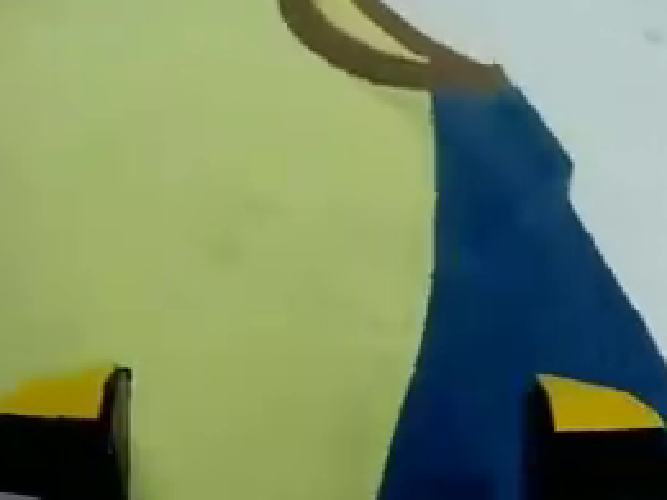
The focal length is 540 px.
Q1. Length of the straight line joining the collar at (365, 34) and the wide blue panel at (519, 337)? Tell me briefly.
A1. Around 16.5 cm.

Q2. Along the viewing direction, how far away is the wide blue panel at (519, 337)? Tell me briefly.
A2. About 17.6 cm from the camera.

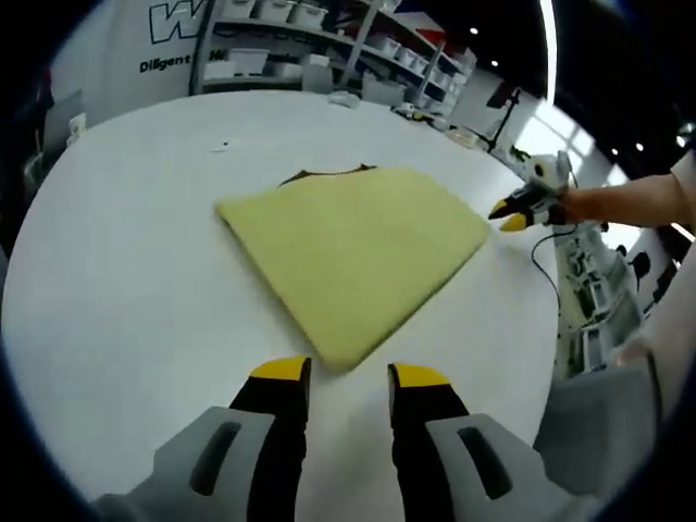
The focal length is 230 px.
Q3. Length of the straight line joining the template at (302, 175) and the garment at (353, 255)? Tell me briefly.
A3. Around 14.6 cm.

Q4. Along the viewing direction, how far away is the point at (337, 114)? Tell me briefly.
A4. About 63.6 cm from the camera.

